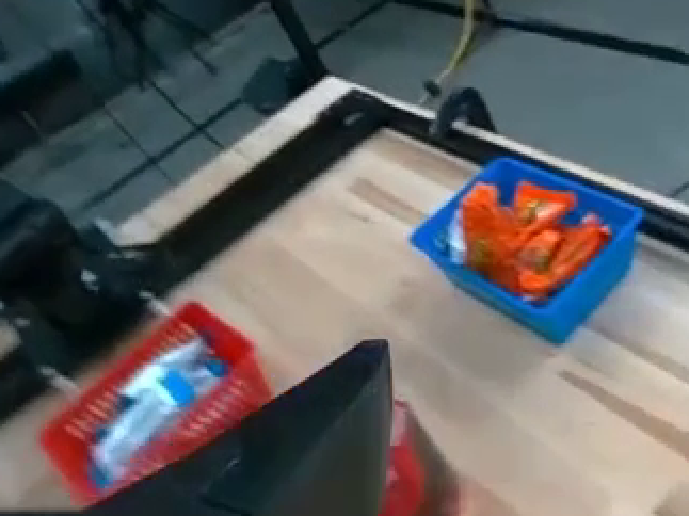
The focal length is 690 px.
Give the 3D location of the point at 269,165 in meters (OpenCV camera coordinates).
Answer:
(-0.081, -0.108, 0.837)

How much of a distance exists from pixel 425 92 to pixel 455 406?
2.254m

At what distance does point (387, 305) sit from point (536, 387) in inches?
6.59

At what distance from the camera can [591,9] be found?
254.6 cm

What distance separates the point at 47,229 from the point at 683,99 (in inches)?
73.51

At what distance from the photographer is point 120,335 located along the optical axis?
0.732 metres

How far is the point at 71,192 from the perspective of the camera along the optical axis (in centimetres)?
318.1

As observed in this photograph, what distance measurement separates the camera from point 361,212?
2.344 ft

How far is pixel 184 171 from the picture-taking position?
2.899 m

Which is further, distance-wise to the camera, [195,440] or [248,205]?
[248,205]

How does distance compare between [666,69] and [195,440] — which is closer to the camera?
[195,440]

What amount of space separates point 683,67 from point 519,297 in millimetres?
1957

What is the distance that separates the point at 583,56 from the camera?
2.339 meters

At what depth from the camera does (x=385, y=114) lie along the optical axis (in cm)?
80.9

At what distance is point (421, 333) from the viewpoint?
22.08 inches

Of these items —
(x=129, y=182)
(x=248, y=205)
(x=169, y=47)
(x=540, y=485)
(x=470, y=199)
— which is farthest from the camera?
(x=169, y=47)

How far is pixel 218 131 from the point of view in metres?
3.047

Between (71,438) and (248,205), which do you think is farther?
(248,205)

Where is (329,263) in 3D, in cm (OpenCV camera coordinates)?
(-1.1, 0.5, 67.7)

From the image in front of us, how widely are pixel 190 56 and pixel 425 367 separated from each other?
3.548 metres

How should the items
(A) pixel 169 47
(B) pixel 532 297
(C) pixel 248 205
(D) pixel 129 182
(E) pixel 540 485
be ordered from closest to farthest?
(E) pixel 540 485 < (B) pixel 532 297 < (C) pixel 248 205 < (D) pixel 129 182 < (A) pixel 169 47

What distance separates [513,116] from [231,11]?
6.513ft

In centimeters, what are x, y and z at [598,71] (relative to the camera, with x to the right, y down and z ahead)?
(86.0, -64.0, 223.7)
